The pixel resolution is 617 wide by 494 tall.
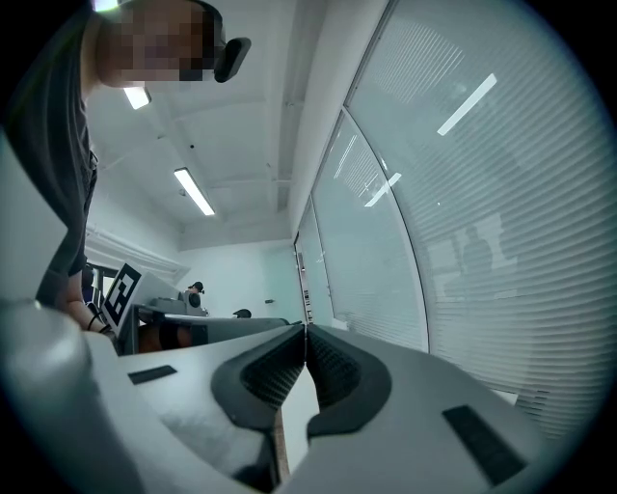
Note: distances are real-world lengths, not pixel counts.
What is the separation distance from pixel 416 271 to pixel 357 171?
2.282 ft

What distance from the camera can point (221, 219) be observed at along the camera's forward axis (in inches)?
137.47

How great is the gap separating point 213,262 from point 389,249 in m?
3.737

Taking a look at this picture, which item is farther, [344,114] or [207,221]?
[207,221]

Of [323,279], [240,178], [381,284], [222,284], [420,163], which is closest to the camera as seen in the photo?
[420,163]

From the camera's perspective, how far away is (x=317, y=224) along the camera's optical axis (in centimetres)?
172.9

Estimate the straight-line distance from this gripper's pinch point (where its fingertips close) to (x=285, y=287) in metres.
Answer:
3.432

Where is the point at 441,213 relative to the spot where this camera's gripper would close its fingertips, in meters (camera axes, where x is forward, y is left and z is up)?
(0.292, -0.469, 0.169)

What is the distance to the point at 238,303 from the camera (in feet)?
9.942

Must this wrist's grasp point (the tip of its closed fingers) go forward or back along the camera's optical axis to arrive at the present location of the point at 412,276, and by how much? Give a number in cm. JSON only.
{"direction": "forward", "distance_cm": 42.8}

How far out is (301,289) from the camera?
3.425m

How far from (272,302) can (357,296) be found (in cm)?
267.0

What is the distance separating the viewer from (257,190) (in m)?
3.109

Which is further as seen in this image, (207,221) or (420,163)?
(207,221)

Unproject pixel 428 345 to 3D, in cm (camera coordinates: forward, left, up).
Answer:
(42.3, -48.7, -40.3)

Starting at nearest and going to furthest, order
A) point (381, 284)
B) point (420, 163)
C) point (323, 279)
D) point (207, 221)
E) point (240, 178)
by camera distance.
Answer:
point (420, 163) < point (381, 284) < point (323, 279) < point (240, 178) < point (207, 221)

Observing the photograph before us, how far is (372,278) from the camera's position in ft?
2.653

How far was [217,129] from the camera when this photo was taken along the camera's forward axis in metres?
1.556

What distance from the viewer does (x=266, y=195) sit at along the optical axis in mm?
3363

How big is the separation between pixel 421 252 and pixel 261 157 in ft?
9.072

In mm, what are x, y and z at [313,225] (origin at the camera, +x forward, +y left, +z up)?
(1857, -63, 279)

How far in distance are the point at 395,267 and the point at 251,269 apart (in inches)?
128.93

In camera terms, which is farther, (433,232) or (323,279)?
(323,279)

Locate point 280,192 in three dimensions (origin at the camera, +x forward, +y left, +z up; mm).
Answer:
(3389, 702, 1329)

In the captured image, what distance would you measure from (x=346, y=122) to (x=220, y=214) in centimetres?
369.1

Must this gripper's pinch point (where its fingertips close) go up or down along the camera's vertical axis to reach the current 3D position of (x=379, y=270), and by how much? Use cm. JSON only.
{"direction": "down", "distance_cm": 7.7}

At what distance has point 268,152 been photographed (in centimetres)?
218.0
